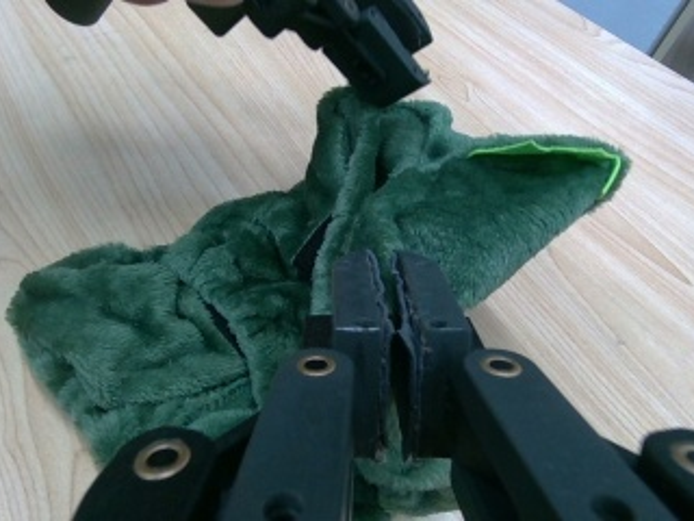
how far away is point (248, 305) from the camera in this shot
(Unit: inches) That's 7.0 in.
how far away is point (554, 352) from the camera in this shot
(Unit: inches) That's 8.4 in.
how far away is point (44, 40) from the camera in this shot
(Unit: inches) That's 12.2 in.
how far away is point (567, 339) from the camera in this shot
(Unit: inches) That's 8.5 in.
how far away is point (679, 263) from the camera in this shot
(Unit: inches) That's 10.0 in.
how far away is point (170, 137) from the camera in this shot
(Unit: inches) That's 10.5 in.
